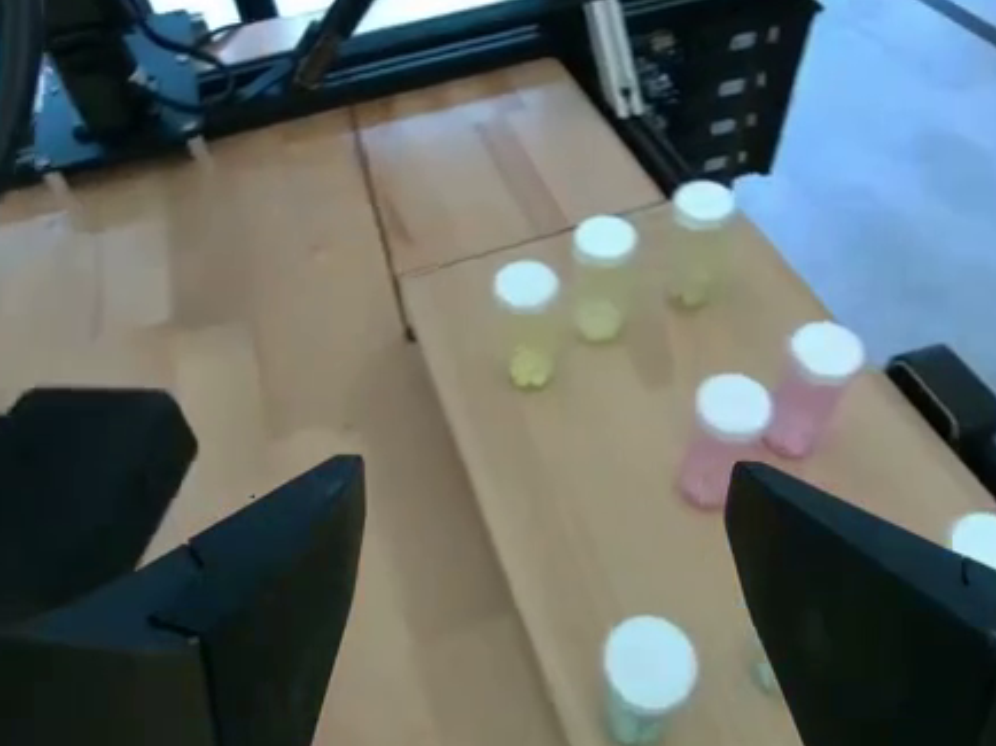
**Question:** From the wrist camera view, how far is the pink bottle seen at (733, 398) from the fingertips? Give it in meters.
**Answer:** 0.176 meters

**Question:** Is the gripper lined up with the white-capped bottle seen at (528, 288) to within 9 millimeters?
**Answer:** no

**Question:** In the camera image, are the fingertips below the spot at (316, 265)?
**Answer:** yes

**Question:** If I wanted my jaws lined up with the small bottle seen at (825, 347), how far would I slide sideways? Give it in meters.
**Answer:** 0.118 meters to the right

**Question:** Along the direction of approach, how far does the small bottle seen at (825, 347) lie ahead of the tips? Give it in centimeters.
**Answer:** 16.7 centimeters

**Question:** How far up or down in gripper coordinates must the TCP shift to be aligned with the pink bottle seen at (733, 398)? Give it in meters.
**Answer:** 0.045 meters down

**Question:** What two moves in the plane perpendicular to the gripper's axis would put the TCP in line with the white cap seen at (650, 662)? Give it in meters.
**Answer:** 0.038 meters to the right and 0.096 meters down

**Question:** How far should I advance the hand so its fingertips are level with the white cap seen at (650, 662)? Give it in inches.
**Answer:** 2.9 inches

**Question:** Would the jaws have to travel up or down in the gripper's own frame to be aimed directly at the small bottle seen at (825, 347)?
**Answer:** down

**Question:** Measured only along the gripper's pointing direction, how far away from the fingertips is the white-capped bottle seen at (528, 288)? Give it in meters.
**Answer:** 0.206 meters

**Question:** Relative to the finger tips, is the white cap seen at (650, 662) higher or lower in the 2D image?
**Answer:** lower

